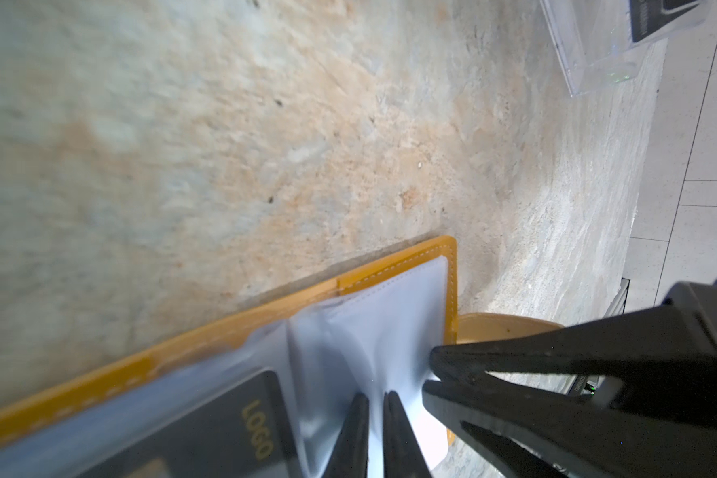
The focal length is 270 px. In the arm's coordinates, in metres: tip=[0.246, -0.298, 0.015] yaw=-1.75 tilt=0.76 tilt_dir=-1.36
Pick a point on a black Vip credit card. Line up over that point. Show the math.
Black Vip credit card: at (203, 453)
Going straight down, the gripper lands at: (371, 396)
Error right in the image ≈ -0.051 m
Error up in the image ≈ 0.012 m (measured parallel to the ground, though from here the point appears below the landing spot)
Image right, in the arm's axes = (cos(yaw), sin(yaw)) = (cos(-1.75), sin(-1.75)) = (-0.178, -0.984)
Image up, in the arm's axes = (-sin(yaw), cos(yaw)) = (0.984, -0.178)
Move = error right · image right + error up · image up = -0.051 · (-0.178, -0.984) + 0.012 · (0.984, -0.178) = (0.021, 0.048) m
New position = tip + move = (0.246, -0.298) + (0.021, 0.048) = (0.267, -0.250) m
Length of the move = √(0.021² + 0.048²) = 0.052 m
Lined up before the move (within 0.02 m)? 0.052 ≥ 0.02, so no
